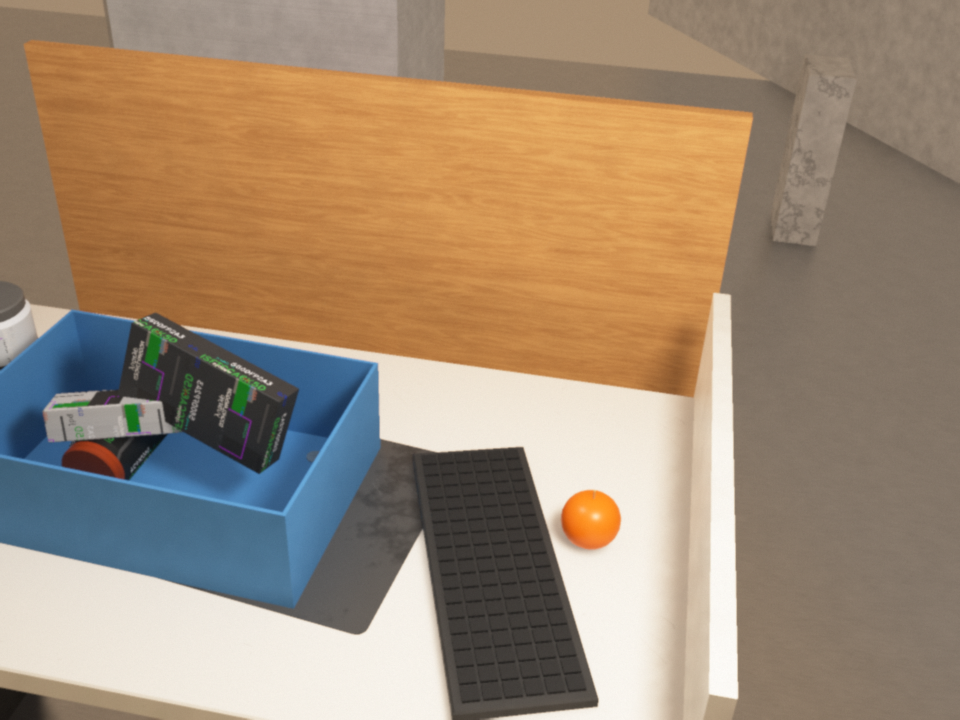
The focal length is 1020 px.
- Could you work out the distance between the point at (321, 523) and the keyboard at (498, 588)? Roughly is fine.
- 7 inches.
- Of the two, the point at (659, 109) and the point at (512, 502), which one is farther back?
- The point at (659, 109).
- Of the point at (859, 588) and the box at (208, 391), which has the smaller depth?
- The box at (208, 391).
